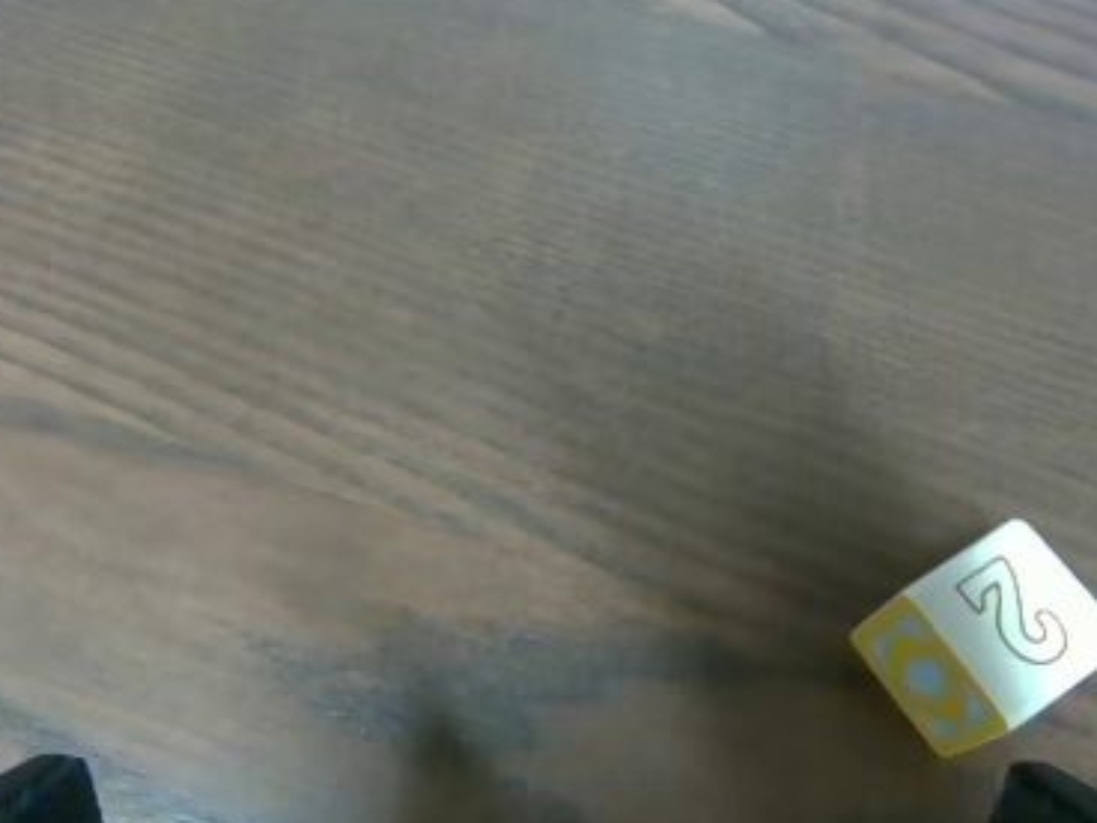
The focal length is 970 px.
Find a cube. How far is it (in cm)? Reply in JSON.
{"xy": [994, 633], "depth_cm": 17.1}
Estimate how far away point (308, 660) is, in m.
0.20
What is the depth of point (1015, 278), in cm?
24.8
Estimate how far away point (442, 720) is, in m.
0.19
